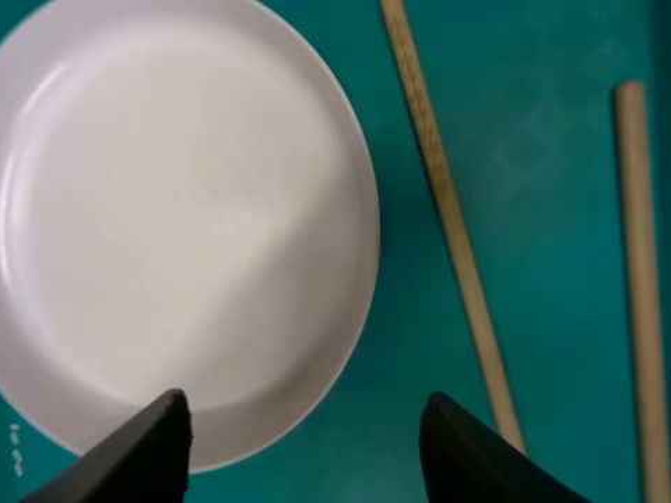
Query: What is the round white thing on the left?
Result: It looks like a plain, empty plate.
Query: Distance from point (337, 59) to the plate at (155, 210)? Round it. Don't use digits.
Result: nine centimetres
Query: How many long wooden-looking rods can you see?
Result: Two rods.
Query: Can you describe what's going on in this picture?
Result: A camera looks down at a teal surface holding an empty white plate and some slim, light brown sticks. Two dark gripper fingers poke in from the bottom edge, and they aren't holding anything that can be seen.
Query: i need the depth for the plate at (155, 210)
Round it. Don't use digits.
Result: eighteen centimetres
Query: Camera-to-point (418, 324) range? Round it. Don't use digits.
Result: seventeen centimetres
